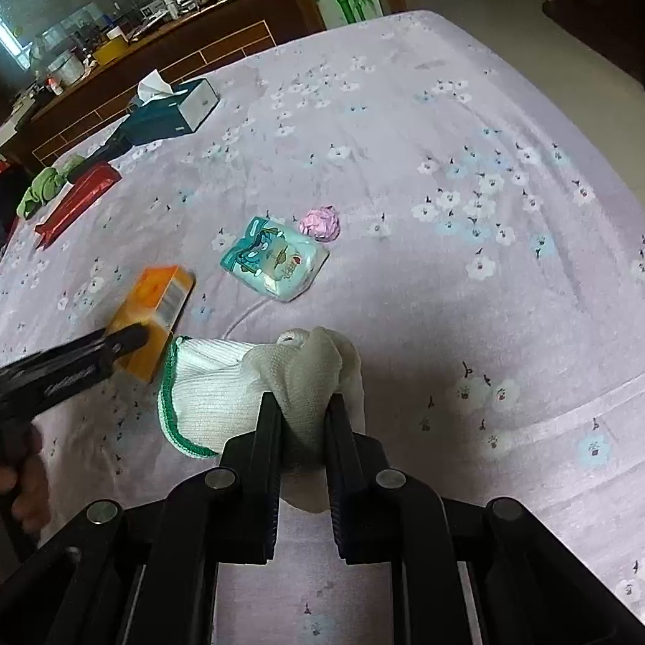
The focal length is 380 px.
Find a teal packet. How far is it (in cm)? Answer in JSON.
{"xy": [277, 261], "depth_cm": 26.5}
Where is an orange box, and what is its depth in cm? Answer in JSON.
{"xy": [160, 292], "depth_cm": 30.1}
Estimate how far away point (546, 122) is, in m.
0.281
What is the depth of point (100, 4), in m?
2.343
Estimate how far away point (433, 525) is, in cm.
6.2
